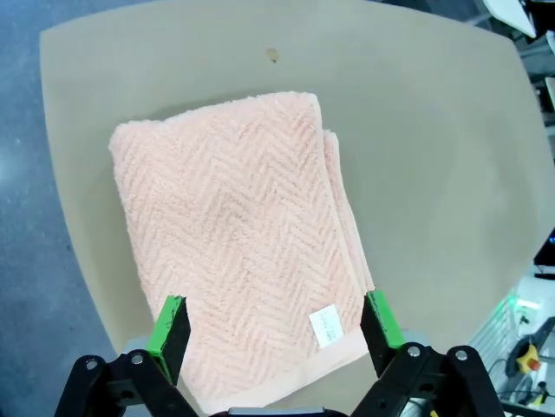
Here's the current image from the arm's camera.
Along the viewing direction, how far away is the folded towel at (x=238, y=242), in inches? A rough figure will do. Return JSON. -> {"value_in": 10}
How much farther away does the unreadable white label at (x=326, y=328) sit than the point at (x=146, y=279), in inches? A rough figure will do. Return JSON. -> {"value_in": 2}
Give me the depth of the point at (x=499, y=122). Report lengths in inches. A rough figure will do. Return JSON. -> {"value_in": 22}
